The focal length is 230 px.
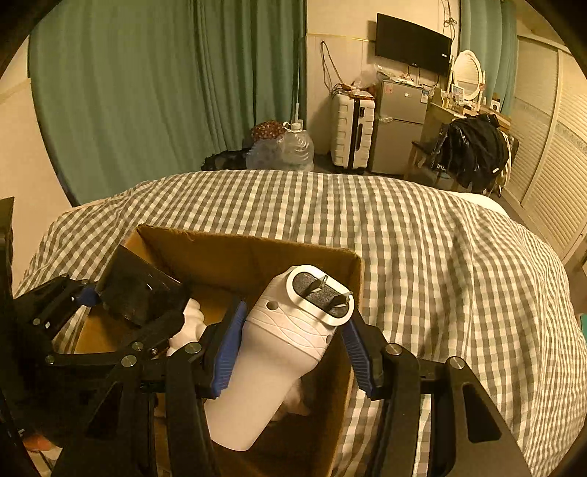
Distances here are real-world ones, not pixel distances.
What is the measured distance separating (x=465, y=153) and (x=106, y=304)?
1.336m

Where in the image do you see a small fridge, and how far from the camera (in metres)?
(399, 124), 1.405 metres

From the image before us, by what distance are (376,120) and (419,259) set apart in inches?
62.80

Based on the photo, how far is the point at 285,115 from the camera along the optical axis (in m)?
1.867

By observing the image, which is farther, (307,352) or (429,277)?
(429,277)

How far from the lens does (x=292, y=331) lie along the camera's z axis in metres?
0.091

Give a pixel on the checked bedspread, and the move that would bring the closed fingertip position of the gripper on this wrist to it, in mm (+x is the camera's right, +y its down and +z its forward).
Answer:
[440,257], offset (195, -23, 127)

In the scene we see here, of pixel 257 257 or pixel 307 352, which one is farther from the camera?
pixel 257 257

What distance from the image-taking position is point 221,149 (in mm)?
2005

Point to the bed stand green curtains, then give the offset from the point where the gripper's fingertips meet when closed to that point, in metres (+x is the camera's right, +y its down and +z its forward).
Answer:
[165, 91], offset (-0.828, -1.037, 0.900)

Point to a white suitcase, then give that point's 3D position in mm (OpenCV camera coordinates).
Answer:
[352,132], at (430, -837, 1471)

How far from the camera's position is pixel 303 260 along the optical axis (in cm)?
17.6

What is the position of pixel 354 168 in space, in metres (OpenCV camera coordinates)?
(0.499, -0.631, 1.713)

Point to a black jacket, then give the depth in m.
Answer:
(473, 150), 0.778 m

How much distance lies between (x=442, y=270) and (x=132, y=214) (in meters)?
0.493

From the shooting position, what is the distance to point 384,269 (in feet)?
0.813

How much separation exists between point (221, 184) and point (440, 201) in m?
0.393

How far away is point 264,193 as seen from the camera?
36.1 centimetres

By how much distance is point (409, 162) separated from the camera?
4.488 ft

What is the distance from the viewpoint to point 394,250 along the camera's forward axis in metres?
0.259

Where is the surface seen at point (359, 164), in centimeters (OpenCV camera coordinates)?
(52.6, -65.6, 166.8)

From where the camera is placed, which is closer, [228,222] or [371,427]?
[371,427]
